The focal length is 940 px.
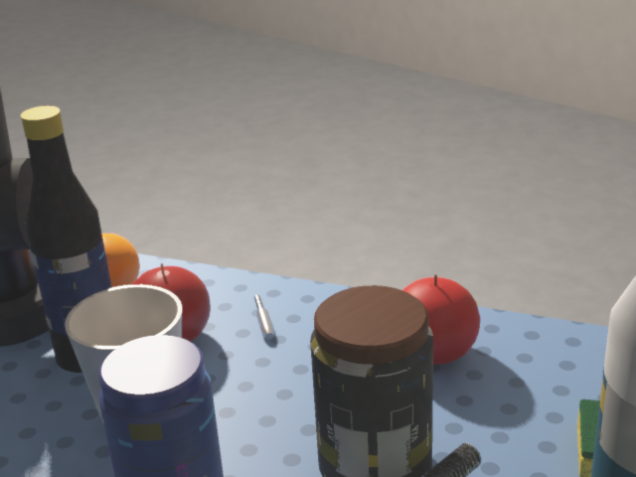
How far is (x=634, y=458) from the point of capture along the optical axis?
1.741ft

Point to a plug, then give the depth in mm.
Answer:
(263, 319), 862 mm

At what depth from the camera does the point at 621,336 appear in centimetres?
51.1

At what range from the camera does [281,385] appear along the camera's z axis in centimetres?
79.4

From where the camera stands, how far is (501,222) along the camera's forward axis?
2522mm

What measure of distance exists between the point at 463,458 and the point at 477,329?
150mm

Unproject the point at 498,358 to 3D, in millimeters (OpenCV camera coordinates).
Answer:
(156, 104, 811)

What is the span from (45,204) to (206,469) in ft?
0.876

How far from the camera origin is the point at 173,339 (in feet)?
2.062

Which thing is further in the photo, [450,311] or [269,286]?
[269,286]

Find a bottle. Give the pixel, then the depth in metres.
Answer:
(61, 231), 0.758 metres

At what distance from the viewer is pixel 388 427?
630mm

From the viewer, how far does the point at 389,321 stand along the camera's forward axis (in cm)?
62.7

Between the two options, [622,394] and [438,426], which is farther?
[438,426]

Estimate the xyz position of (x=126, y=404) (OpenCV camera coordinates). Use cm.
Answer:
(-11.9, 10.3, 58.2)

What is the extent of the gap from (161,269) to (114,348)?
15.4 centimetres

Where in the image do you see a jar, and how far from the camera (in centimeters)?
(373, 384), 61.2 centimeters

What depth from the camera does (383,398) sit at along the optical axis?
618 millimetres

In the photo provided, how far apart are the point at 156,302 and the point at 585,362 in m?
0.365

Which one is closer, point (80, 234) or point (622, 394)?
point (622, 394)
